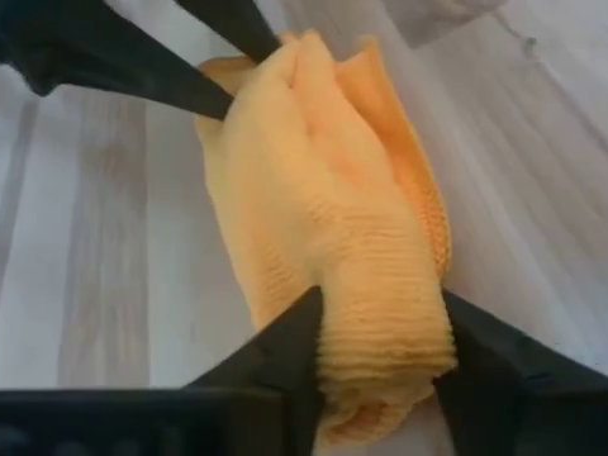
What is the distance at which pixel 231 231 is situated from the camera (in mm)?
135

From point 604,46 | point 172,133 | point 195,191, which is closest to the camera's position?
point 604,46

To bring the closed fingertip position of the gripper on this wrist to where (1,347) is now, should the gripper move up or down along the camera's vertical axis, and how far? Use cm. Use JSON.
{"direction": "down", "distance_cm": 3.4}

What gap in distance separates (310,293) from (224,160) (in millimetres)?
65

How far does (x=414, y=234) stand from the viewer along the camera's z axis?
0.326ft

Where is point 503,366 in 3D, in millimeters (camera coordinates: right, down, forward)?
(31, 22, 62)

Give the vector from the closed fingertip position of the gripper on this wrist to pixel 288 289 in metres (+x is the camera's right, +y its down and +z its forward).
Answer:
(-0.023, -0.002, 0.004)

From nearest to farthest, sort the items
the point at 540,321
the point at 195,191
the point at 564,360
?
the point at 564,360
the point at 540,321
the point at 195,191

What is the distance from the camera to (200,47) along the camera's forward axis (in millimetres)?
225

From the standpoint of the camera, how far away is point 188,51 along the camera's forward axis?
0.229 meters

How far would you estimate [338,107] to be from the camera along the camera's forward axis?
5.36 inches

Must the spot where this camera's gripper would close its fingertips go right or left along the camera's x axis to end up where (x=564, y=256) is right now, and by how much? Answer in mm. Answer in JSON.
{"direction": "right", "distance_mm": 50}

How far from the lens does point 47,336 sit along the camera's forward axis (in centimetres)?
17.9

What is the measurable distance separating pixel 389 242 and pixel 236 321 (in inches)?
2.64

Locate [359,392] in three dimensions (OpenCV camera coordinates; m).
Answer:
(0.011, 0.033, 0.081)

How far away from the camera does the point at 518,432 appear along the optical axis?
2.28 inches

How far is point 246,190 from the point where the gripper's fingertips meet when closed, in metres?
0.052

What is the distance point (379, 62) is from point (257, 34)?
0.175ft

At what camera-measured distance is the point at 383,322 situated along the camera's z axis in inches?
3.22

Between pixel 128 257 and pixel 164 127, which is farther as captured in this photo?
pixel 164 127

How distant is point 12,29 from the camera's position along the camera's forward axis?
125 mm

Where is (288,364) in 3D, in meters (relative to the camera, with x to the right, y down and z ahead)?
(-0.002, 0.022, 0.065)

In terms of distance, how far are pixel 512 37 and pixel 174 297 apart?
15.4 centimetres

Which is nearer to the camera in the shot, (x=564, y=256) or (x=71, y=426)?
(x=71, y=426)

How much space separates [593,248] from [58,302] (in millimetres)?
202

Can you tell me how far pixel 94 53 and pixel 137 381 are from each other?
0.112 m

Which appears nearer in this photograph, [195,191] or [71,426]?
[71,426]
